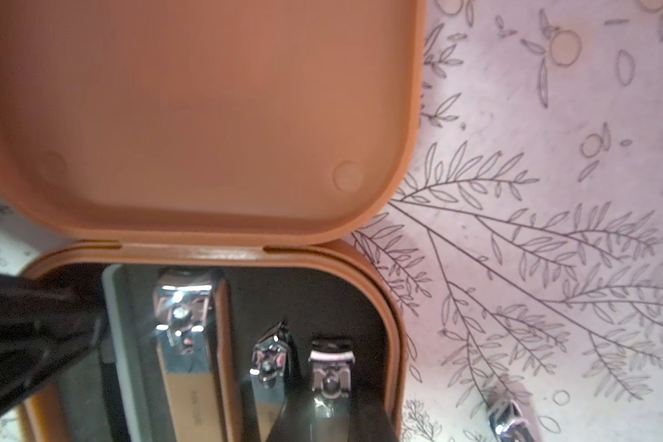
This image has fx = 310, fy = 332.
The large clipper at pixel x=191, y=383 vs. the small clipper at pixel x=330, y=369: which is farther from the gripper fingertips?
The large clipper.
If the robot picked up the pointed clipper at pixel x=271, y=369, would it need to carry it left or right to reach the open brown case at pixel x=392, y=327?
Right.
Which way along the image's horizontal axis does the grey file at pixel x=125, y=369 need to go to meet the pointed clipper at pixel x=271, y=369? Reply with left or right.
Right.
